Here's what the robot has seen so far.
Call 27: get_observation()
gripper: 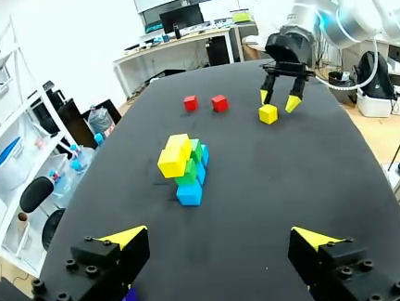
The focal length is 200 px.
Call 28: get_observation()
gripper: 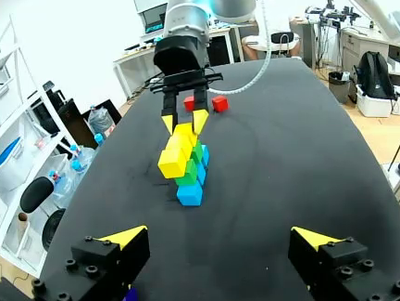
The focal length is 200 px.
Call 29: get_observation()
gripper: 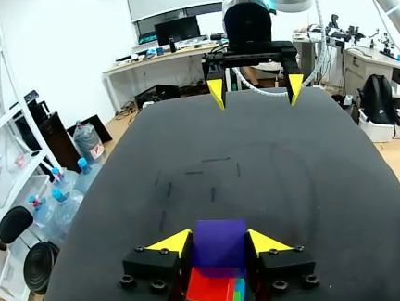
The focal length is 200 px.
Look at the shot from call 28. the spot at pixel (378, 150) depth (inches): 41
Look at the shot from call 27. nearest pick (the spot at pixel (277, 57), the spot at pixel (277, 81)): spot at pixel (277, 57)
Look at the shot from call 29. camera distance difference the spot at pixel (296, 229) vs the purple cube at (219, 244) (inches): 6
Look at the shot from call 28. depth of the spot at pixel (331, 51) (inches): 78
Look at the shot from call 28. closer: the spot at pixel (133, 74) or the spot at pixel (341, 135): spot at pixel (341, 135)
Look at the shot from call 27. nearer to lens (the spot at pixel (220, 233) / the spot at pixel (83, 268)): spot at pixel (83, 268)
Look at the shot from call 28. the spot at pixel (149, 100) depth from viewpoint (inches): 28
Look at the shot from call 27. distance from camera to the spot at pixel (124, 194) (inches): 15
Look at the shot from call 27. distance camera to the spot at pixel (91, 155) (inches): 52
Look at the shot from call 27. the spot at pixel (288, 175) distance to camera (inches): 12
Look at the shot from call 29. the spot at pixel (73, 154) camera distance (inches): 63
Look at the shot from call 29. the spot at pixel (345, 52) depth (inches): 56
